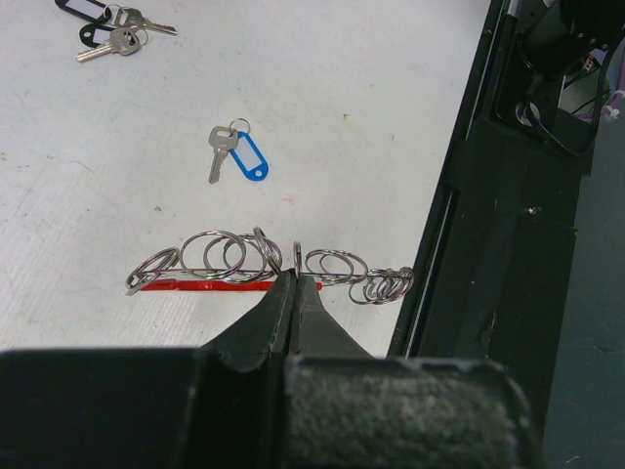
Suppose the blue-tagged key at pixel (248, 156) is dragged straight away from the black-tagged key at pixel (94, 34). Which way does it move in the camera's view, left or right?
Right
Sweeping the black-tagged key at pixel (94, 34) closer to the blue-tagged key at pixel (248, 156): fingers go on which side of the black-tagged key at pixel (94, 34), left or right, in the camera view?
Left
